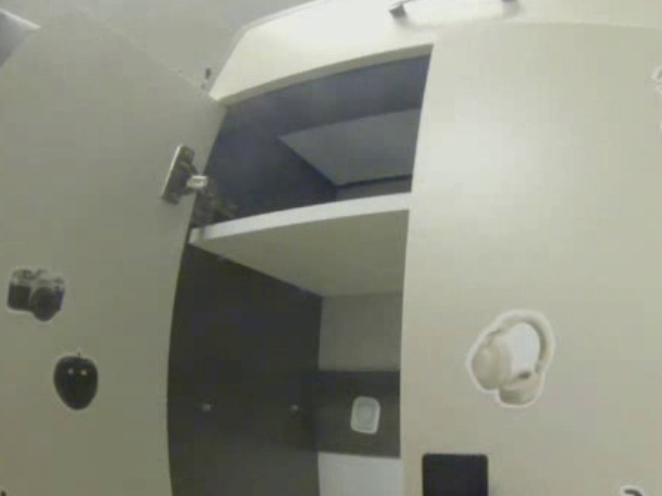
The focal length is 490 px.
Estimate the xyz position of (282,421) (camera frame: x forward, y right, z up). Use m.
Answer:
(0.533, -0.069, -0.222)

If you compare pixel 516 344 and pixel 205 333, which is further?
pixel 205 333

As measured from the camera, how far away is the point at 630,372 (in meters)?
0.201

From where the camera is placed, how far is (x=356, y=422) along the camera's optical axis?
57.7 cm

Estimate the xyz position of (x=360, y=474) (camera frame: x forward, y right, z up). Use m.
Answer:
(0.553, 0.021, -0.325)

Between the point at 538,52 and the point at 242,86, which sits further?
the point at 242,86

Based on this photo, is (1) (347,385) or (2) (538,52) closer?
(2) (538,52)

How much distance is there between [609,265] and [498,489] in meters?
0.156

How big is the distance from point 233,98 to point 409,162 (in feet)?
0.823

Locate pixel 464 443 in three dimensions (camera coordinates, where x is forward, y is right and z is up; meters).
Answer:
(0.227, 0.067, -0.119)

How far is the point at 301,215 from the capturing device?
16.02 inches

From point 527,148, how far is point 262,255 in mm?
298

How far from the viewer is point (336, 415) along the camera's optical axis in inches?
23.20

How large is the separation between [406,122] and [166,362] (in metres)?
0.351

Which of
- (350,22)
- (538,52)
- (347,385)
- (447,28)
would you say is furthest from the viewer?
(347,385)

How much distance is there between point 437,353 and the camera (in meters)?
0.255

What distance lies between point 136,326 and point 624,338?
0.363m

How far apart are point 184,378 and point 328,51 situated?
0.362 metres

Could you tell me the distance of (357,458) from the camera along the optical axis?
1.842 feet

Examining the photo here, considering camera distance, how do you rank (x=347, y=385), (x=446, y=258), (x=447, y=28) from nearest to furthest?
(x=446, y=258) < (x=447, y=28) < (x=347, y=385)

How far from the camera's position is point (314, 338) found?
62.1 cm

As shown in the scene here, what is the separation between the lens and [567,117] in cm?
27.8

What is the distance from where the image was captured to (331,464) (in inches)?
22.46
